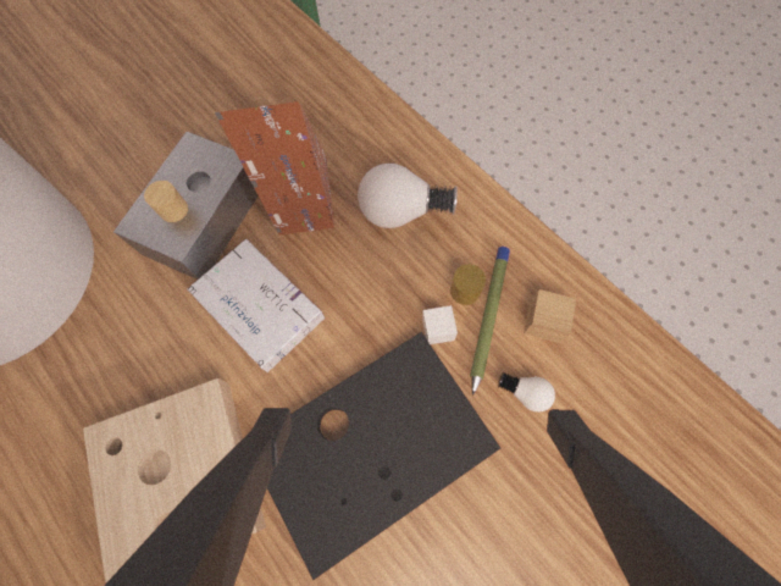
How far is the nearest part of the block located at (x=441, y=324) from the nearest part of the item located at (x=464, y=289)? 1.3 centimeters.
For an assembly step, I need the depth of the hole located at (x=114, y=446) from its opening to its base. 1.8 centimeters.
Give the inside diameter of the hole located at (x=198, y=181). 2.1 centimeters.
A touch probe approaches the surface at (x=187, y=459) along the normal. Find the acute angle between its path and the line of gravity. 0°.
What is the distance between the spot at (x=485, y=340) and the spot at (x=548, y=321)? 5.3 centimeters.
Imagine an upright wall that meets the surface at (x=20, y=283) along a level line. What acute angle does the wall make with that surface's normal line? 87°.
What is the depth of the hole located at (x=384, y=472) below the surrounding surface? 0.4 centimeters.
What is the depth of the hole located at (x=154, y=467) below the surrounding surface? 1.0 centimeters.
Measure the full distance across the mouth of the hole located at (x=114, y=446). 1.3 centimeters.
